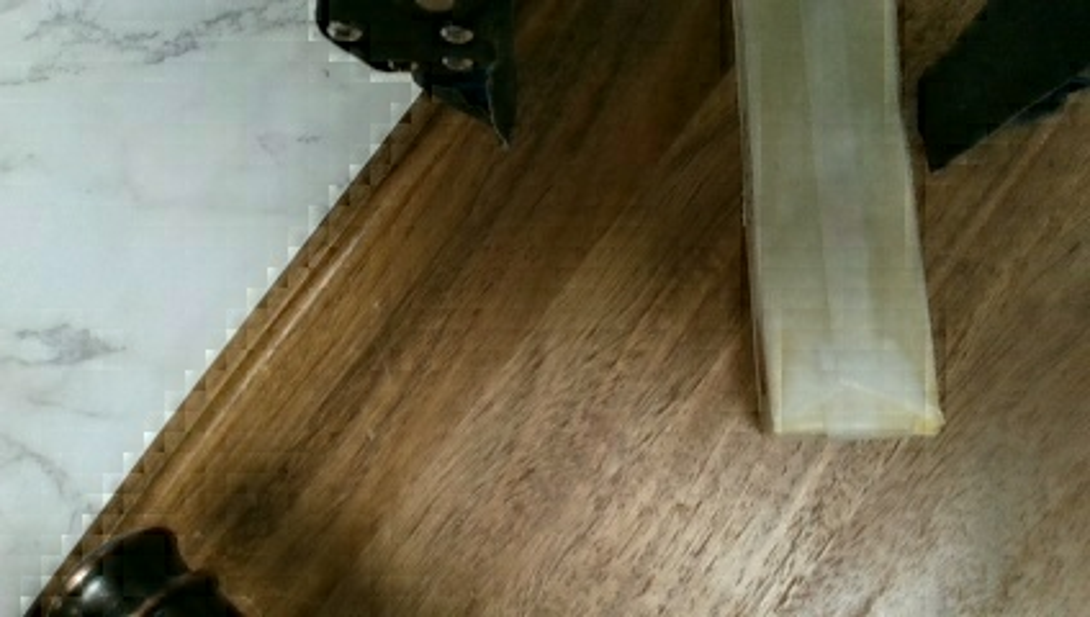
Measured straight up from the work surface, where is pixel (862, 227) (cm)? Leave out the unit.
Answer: 2.3
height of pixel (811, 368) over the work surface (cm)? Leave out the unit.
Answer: 2.6
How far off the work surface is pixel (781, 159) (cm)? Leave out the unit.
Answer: 2.2
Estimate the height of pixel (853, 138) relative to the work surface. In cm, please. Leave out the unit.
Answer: 2.2
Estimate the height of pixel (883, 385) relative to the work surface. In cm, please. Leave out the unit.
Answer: 2.5
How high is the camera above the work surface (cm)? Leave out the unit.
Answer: 19.5
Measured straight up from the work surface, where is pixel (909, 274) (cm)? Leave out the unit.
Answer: 2.3
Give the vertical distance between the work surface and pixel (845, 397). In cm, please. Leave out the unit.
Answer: 2.5
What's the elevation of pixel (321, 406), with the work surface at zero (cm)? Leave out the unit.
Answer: 0.0
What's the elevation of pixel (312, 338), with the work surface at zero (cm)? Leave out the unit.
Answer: 0.0
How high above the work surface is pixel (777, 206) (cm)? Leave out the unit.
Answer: 2.3
